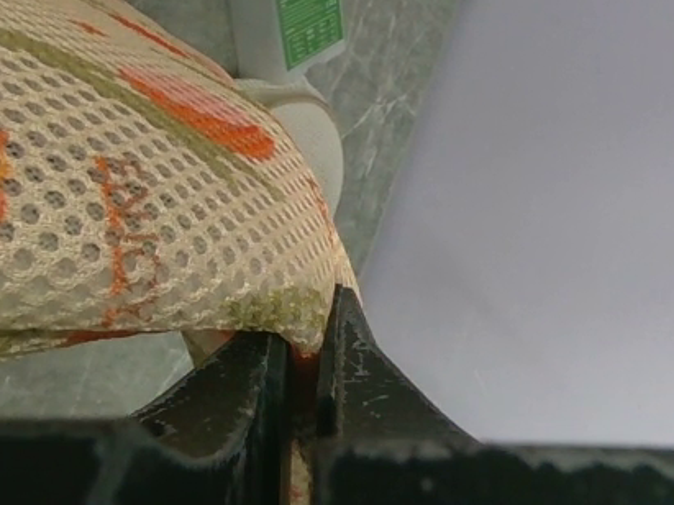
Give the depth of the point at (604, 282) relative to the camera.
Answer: Depth: 0.695 m.
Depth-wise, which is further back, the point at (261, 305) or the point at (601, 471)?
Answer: Looks like the point at (261, 305).
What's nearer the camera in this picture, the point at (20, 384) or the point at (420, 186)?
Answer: Looks like the point at (20, 384).
